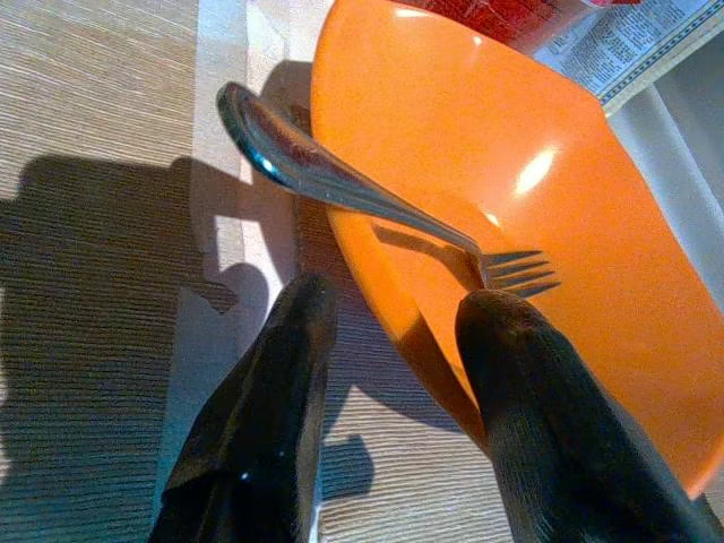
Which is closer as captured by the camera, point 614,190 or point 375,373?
point 375,373

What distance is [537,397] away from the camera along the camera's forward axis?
0.068 metres

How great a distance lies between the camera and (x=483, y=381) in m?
0.089

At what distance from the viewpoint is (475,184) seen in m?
0.223

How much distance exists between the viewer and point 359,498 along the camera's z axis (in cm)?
13.6

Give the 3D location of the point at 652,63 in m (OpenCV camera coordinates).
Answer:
(0.193, -0.141, 0.310)

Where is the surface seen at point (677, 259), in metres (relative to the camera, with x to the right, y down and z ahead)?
(0.138, -0.006, 0.204)

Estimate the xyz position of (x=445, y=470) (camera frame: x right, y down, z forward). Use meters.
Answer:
(0.027, 0.067, 0.156)

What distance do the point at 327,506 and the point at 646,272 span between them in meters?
0.170

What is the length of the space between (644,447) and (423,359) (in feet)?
0.154

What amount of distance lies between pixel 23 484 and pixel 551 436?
107 millimetres

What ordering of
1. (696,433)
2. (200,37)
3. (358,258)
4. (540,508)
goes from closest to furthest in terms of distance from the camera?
(540,508), (358,258), (696,433), (200,37)

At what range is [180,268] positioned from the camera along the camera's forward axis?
137 millimetres

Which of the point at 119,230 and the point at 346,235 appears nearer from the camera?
the point at 346,235

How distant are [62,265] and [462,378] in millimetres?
105

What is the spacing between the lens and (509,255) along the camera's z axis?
0.713 feet

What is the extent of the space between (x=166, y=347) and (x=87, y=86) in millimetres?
90

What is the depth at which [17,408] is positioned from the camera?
0.103m

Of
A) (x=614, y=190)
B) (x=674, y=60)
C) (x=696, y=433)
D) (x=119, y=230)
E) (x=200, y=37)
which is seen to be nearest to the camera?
(x=119, y=230)

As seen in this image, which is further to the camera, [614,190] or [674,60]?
[674,60]

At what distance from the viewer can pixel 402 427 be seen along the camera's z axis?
155mm

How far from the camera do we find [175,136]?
0.516ft

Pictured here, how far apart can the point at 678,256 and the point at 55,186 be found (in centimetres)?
23.9
